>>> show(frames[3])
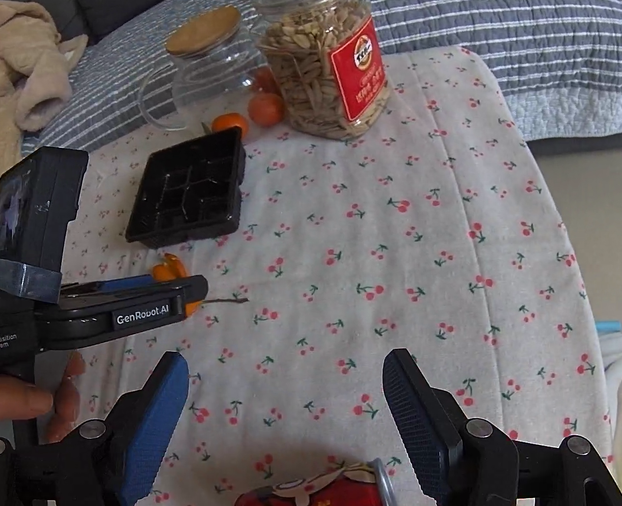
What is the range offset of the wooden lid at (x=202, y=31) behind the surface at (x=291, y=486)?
about 0.124 meters

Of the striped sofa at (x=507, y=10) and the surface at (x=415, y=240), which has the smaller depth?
the surface at (x=415, y=240)

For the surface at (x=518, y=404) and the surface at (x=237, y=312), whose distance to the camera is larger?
the surface at (x=237, y=312)

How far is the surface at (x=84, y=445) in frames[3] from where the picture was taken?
about 0.061 meters

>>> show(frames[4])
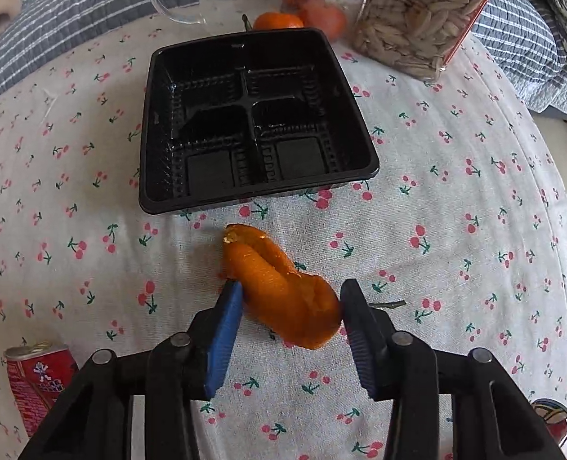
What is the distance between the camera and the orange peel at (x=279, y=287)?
about 0.118 meters

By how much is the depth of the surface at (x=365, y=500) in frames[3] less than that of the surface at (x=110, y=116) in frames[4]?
0.022 meters

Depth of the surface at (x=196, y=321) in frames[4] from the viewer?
about 0.088 meters

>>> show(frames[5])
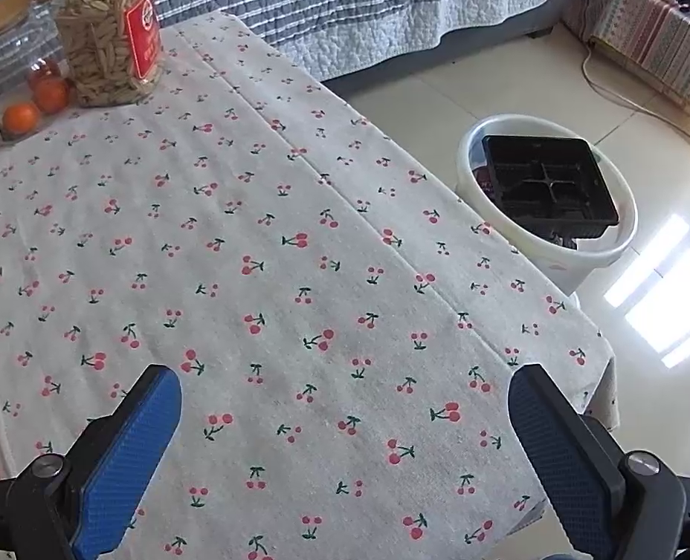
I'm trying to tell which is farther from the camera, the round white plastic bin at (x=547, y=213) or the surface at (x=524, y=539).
the surface at (x=524, y=539)

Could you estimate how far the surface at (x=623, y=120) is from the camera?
about 0.987 meters

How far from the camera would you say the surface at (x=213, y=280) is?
about 0.287 meters

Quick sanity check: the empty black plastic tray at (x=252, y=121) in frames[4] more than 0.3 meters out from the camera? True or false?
false

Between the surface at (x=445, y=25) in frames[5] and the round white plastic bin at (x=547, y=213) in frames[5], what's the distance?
about 0.645 meters

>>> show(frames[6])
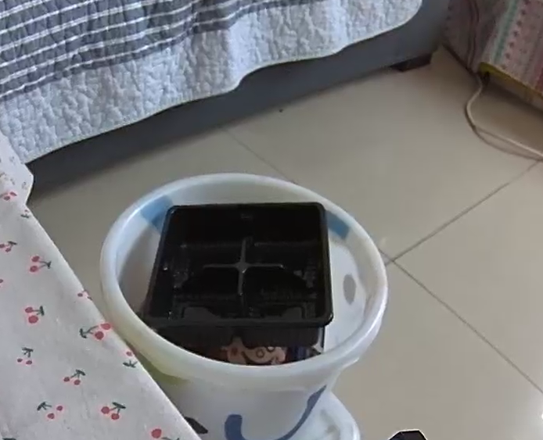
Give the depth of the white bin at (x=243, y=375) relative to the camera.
about 0.300 meters

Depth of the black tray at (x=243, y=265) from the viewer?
about 0.372 meters

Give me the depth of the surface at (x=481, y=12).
about 1.321 meters

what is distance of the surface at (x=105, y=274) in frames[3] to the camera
about 0.339 meters

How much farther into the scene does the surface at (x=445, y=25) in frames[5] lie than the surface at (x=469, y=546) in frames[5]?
about 0.605 meters

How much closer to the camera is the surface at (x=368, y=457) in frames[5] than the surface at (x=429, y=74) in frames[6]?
1.132 meters

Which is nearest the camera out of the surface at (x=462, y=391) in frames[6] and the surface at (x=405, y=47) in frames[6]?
the surface at (x=462, y=391) in frames[6]

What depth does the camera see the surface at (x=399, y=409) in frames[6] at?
about 0.649 meters

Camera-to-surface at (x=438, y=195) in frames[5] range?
about 0.351 meters

